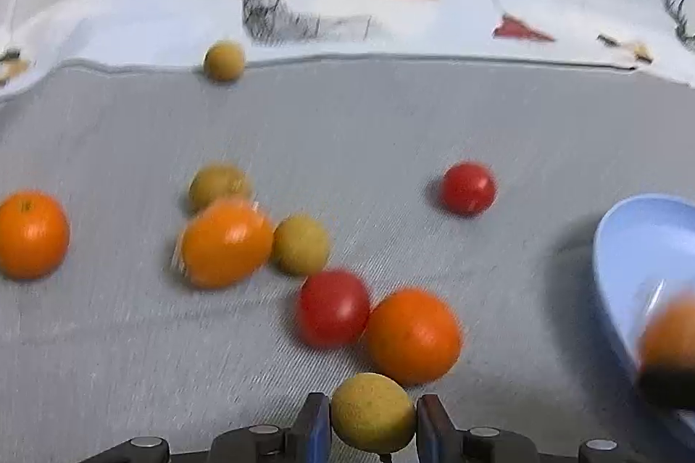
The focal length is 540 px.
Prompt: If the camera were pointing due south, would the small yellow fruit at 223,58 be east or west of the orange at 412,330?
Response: East.

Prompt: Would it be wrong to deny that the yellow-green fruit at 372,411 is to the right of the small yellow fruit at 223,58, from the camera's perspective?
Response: Yes.

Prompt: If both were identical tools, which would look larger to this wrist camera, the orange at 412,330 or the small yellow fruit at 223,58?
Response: The orange.

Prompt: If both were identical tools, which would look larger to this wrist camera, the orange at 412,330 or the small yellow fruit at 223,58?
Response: The orange.

